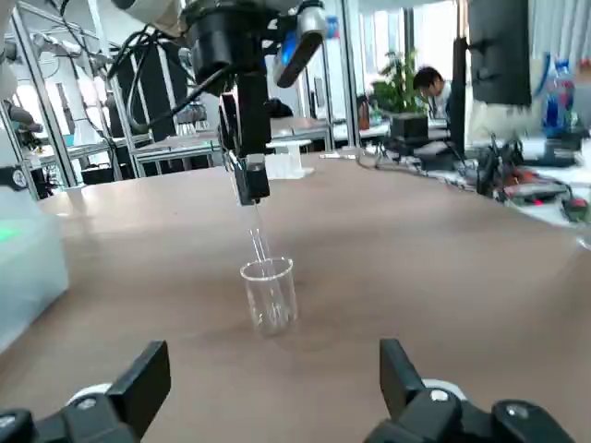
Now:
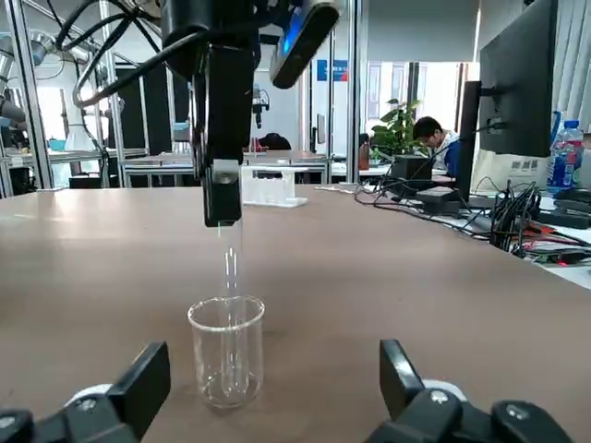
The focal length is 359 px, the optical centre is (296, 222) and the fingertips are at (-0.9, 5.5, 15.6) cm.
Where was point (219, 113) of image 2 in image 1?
[247, 121]
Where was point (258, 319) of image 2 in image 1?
[289, 271]
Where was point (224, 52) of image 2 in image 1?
[245, 78]
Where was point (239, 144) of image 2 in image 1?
[263, 141]
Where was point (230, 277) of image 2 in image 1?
[258, 246]
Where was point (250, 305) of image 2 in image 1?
[281, 262]
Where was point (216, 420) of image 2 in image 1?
[269, 340]
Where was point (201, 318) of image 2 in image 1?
[248, 276]
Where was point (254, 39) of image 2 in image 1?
[261, 61]
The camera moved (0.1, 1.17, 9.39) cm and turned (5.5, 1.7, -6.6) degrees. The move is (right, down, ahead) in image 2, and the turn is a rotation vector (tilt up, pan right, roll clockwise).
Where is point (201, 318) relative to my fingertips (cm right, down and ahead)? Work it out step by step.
Match in image 1: (248, 276)
Lens distortion: small
Corrected for the turn = (248, 276) rotated by (-5.5, -1.7, 6.6) degrees = (228, 305)
Parallax in x = 228 - 201 = 27 px
Pixels from centre = 228 - 296 = -68 px
Depth = (focal length * move right - pixels from centre * move ahead) / parallax = (359 * 0.1 - (-68) * 9.39) / 27 = (35.9 - (-638.52)) / 27 = 674.42 / 27 = 25.0 cm
Right of the camera = (x - centre x) * depth / focal length = (201 - 296) * 25.0 / 359 = -6.6 cm
Down from the camera = (y - centre y) * depth / focal length = (318 - 222) * 25.0 / 359 = 6.7 cm
From the fingertips = (right, down, depth) - fingertips = (-6.6, 6.7, 25.0) - (-0.9, 5.5, 15.6) = (-5.7, 1.2, 9.4) cm
If I closed now, would that point be between the fingertips? no
